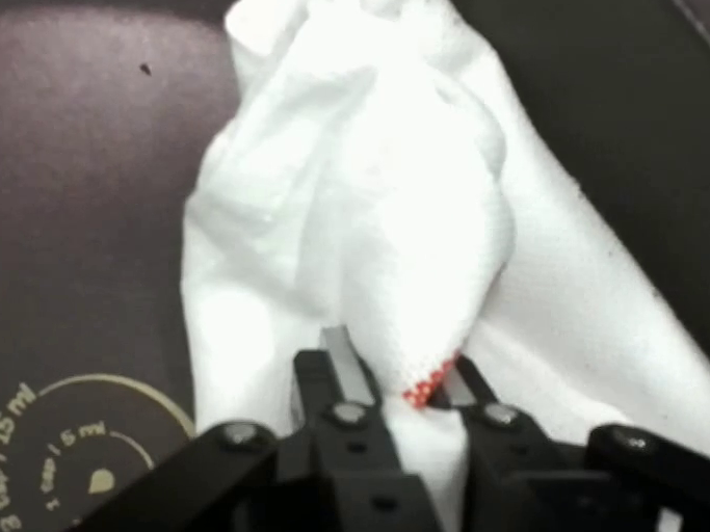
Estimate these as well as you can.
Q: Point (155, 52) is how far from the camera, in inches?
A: 6.8
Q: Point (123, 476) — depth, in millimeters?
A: 189
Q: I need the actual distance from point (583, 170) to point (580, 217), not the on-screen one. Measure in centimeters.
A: 1.3
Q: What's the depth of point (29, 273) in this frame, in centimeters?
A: 18.0
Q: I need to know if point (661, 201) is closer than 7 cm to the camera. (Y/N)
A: N
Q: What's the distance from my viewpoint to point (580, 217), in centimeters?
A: 15.6
